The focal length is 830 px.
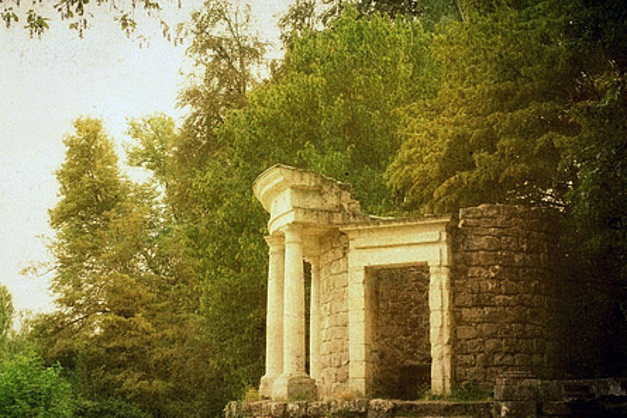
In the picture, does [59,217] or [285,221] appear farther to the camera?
[59,217]

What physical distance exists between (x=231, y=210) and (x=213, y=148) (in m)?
7.74

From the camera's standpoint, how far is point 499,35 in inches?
646

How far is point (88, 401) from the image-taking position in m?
23.4

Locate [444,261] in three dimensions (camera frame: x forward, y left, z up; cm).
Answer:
(1384, -216, -87)

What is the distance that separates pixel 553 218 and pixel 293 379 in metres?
5.30

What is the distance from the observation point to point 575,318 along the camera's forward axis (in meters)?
15.0

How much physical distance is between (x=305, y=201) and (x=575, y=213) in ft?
15.1

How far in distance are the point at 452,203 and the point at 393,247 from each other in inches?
125

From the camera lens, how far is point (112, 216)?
2868 centimetres

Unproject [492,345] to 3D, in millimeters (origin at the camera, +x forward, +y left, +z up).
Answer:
(13547, -2888, -2213)

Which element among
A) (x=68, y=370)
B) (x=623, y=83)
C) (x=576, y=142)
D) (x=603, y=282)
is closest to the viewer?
(x=623, y=83)

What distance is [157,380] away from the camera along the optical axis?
25684 mm

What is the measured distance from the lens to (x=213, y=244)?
2103cm

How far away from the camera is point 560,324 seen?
47.1ft

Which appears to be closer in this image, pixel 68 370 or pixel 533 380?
pixel 533 380

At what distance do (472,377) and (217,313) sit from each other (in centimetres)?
893

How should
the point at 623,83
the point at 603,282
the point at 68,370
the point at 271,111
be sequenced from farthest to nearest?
the point at 68,370 → the point at 271,111 → the point at 603,282 → the point at 623,83

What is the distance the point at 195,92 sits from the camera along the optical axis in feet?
91.9

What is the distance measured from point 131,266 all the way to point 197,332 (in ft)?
13.5

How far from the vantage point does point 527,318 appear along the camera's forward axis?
1374 centimetres

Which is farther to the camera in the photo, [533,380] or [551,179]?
[551,179]

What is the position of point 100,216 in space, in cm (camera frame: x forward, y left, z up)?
(3031, 791, -26)
